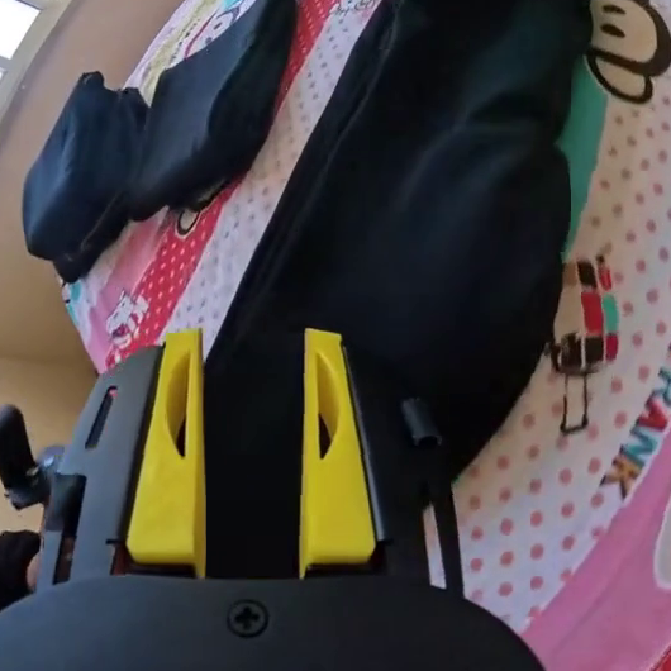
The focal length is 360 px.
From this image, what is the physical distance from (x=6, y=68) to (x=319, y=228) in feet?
5.34

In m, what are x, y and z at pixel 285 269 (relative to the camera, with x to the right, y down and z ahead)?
(-0.038, -0.052, 0.273)

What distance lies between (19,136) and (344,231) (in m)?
1.45

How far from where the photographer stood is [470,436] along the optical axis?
0.693 feet

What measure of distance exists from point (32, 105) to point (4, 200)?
0.39 meters

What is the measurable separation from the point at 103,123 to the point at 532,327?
697 millimetres

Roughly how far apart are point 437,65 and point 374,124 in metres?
0.08

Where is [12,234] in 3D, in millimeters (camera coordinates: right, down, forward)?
(-1251, -428, 990)

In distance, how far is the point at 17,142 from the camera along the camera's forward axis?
85.3 centimetres

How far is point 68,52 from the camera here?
81.4 cm

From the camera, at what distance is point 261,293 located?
0.916 ft

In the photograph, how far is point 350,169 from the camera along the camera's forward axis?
264 mm

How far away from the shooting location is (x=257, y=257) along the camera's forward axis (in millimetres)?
295

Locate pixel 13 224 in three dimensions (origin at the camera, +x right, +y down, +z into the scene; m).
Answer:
(-1.236, -0.467, 0.980)

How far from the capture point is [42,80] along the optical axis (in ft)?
2.64

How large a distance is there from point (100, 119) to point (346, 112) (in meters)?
0.51

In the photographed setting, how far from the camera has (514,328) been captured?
0.659 ft

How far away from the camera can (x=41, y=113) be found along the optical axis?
34.02 inches
